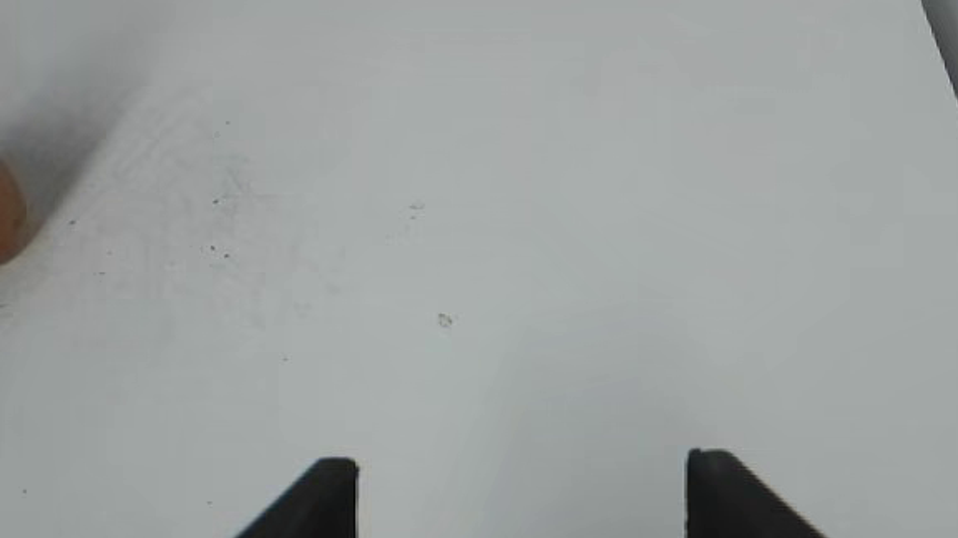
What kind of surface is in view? A plain, pale grey-white surface with small marks
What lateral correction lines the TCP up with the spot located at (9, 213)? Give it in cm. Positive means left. +25.7
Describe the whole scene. The photo shows a mostly bare, pale surface with scattered dark specks and faint smudges. Part of a rounded orange-brown object shows at the left edge, with a shadow beside it. Two dark gripper fingertips come in from the bottom, and a dark grey strip shows in the top right corner.
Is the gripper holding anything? No, nothing can be seen between the gripper's two dark fingers.
